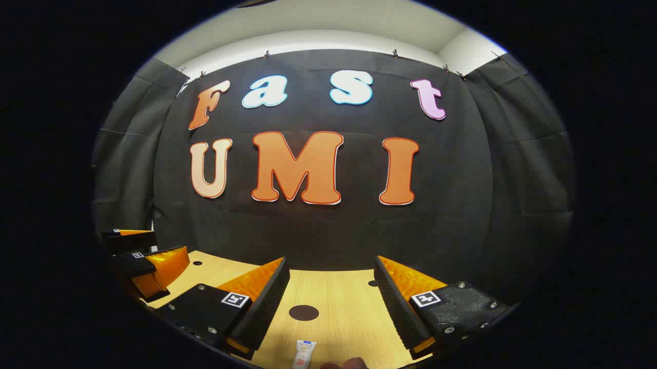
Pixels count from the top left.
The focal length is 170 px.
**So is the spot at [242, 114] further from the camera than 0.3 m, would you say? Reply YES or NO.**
YES

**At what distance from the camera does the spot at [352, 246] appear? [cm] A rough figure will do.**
Approx. 66 cm

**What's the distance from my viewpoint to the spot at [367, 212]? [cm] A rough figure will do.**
Approx. 64 cm

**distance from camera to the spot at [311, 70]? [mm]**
Approx. 584 mm

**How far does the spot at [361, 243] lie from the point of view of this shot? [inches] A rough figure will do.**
Approx. 26 in

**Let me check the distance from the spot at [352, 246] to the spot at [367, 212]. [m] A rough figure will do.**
Approx. 0.18 m

